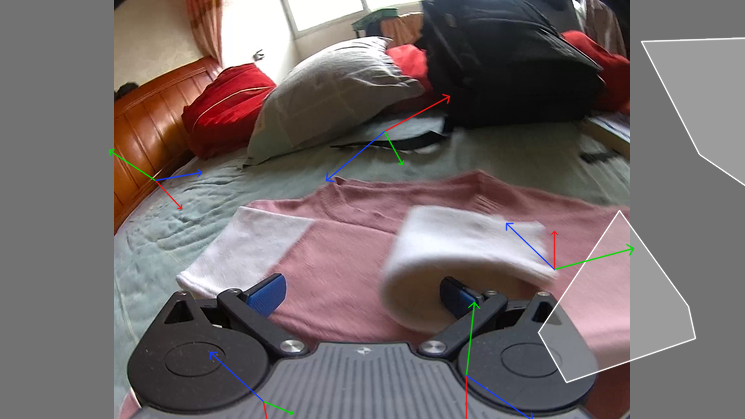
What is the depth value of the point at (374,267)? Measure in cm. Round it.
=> 19 centimeters
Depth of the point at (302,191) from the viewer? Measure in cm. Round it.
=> 35 centimeters
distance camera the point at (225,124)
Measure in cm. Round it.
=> 69 centimeters
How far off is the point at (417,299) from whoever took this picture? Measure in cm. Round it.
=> 12 centimeters
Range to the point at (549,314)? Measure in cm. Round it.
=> 7 centimeters
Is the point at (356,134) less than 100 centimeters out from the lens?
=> yes
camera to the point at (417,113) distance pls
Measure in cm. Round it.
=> 49 centimeters
